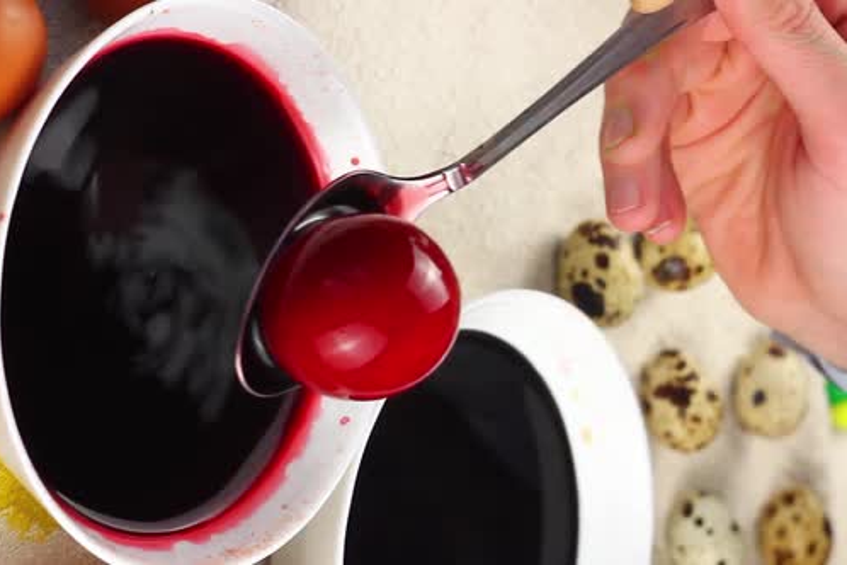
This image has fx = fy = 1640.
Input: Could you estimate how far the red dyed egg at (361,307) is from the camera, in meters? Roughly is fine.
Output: About 0.38 m
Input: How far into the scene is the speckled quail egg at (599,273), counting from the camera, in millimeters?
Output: About 493 mm
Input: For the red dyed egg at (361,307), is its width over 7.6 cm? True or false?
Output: False
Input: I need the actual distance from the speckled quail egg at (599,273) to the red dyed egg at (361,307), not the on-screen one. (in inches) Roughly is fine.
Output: About 5 in
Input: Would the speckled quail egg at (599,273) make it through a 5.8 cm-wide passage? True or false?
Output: True
